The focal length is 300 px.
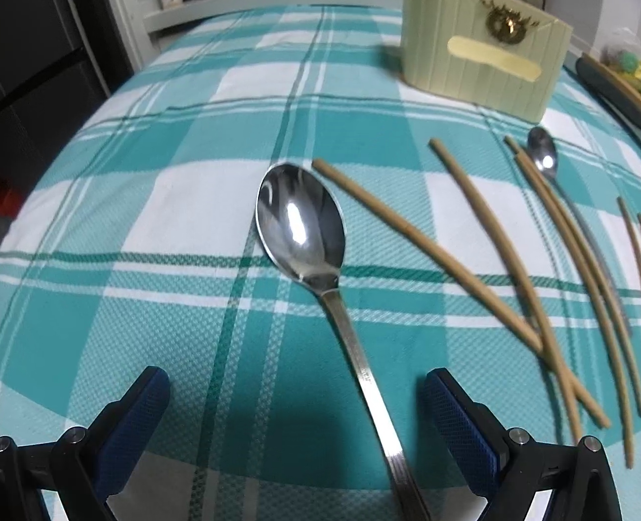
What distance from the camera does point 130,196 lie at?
0.176m

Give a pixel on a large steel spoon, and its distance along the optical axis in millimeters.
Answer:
(301, 226), 140 millimeters

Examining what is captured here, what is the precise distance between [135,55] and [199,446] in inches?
32.16

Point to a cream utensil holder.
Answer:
(480, 35)

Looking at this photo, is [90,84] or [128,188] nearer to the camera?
[128,188]

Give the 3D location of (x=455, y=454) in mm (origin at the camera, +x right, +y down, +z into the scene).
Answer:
(46, 61, 77)

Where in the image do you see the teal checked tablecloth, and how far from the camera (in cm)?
(158, 164), 19.2 cm

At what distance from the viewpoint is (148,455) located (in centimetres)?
9.1

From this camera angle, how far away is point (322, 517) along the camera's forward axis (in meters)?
0.082

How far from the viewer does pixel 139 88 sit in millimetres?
289

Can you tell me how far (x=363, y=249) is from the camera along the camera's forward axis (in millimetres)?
148

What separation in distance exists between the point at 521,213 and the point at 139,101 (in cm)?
37.0

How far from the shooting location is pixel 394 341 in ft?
0.400

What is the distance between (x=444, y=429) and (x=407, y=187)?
132mm

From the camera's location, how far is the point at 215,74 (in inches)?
11.08

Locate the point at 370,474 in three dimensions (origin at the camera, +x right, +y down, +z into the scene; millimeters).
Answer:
(20, 78, 92)

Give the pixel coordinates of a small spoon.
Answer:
(543, 152)

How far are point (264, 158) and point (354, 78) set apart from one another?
0.151m

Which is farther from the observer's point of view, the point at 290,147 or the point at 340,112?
the point at 340,112

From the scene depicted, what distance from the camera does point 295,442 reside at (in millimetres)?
99

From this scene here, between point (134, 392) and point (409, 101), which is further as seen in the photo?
point (409, 101)
